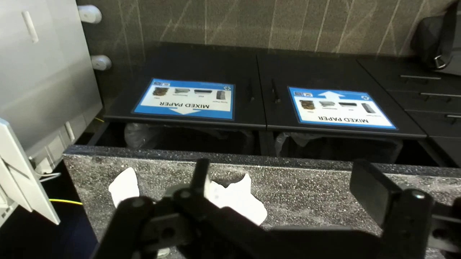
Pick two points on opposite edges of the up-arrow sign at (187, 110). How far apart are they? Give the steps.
Actual size: about 7.6 cm
Opposite edges: (173, 110), (200, 110)
Size in pixels = 200 - 173 = 27 px
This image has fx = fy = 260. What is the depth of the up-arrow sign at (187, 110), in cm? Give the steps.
Depth = focal length * actual size / size in pixels = 260 * 7.6 / 27 = 73.2 cm
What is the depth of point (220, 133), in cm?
78.2
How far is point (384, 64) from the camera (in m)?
1.12
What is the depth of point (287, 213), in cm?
63.7
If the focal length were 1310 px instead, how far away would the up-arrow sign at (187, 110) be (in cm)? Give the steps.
Depth = focal length * actual size / size in pixels = 1310 * 7.6 / 27 = 368.7 cm
